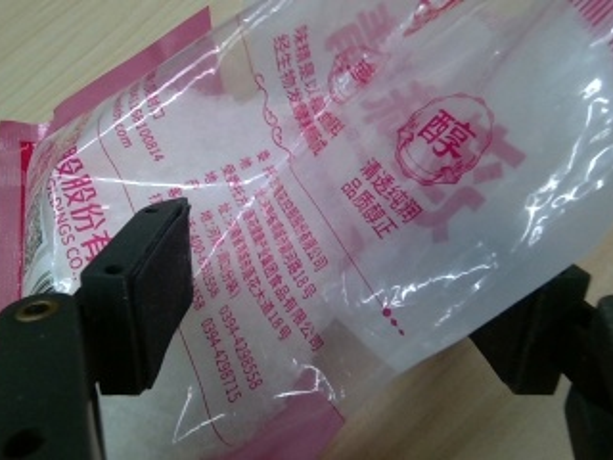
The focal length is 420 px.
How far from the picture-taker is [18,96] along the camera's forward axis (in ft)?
0.665

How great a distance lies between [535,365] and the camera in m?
0.074

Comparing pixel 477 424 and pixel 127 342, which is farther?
pixel 477 424

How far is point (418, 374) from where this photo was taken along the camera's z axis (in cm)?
10.6

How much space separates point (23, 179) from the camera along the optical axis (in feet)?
0.518

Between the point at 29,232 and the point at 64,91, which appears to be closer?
the point at 29,232

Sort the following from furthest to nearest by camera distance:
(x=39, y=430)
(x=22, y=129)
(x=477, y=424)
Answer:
(x=22, y=129), (x=477, y=424), (x=39, y=430)

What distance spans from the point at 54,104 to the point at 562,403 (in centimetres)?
22.5

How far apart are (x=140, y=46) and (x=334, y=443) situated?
189mm

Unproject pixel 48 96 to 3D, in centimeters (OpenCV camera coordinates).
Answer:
(-12.6, -6.5, 19.6)

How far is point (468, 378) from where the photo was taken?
0.103 m

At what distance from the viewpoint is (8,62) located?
0.722ft

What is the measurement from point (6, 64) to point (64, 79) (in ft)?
0.169

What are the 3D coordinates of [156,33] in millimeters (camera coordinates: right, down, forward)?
(-73, -95, 197)

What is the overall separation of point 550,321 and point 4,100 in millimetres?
249

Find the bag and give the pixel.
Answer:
(343, 173)

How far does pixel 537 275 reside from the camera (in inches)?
2.58

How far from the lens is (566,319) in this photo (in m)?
0.071
